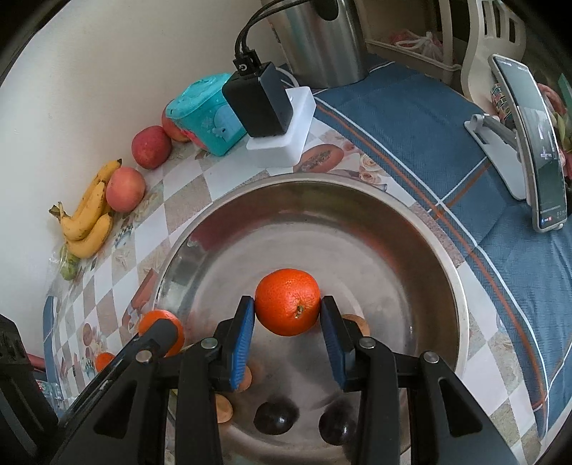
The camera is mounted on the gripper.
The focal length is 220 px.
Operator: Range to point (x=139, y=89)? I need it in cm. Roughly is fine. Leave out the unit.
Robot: 25
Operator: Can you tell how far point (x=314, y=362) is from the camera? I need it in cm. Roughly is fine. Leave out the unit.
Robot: 14
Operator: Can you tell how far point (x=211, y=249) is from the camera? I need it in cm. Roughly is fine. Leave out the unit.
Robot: 18
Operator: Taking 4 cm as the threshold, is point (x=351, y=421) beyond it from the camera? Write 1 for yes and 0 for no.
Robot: 1
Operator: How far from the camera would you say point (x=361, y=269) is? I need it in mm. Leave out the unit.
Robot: 148
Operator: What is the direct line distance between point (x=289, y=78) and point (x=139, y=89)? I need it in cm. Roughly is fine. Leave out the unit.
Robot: 27
